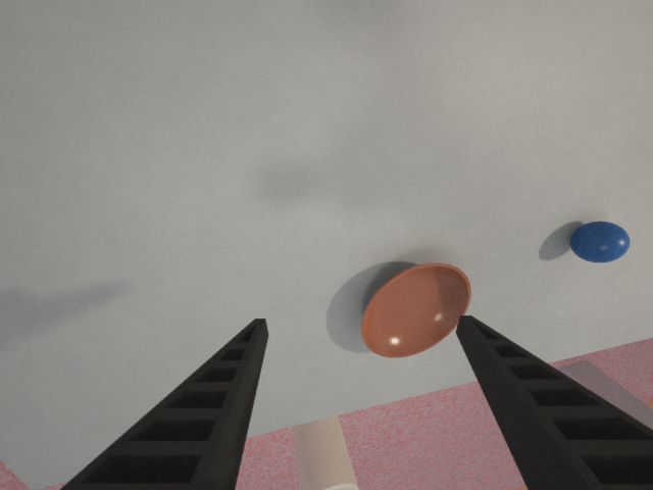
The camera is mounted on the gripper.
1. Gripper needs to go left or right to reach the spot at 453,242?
Right.
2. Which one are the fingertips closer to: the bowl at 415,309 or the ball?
The bowl.
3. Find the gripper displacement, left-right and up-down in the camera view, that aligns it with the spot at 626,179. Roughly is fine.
Right by 29 cm, then up by 1 cm.
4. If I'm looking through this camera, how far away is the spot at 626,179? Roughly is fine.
27 cm.
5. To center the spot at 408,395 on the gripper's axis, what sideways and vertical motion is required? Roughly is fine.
Right by 10 cm, then down by 27 cm.
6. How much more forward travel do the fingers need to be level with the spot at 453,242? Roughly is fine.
15 cm.
